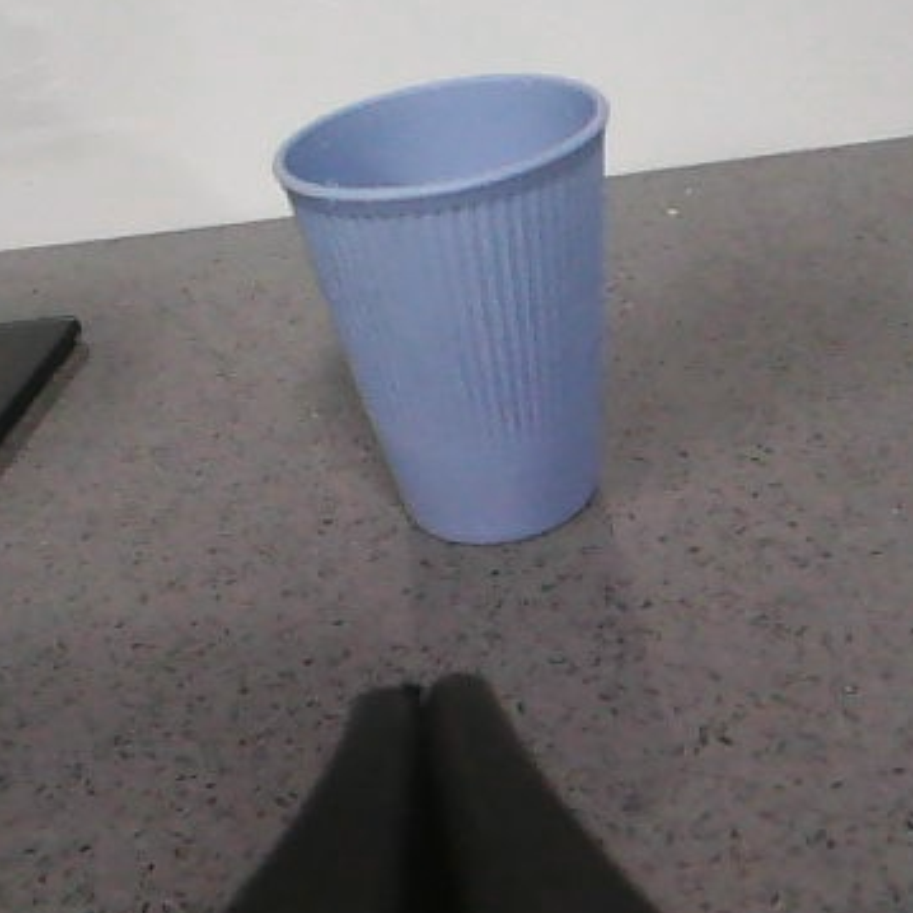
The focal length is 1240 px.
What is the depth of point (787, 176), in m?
0.51
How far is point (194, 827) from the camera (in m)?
0.27
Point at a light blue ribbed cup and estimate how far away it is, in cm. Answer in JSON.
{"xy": [461, 311], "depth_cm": 28.3}
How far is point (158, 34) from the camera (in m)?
0.54
